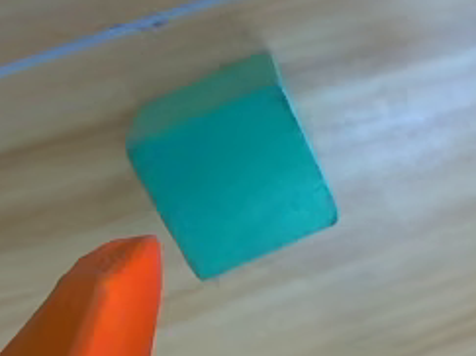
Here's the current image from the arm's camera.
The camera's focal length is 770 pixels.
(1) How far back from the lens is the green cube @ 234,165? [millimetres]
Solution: Close to 187 millimetres.
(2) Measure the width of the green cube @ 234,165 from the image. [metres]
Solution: About 0.040 metres.
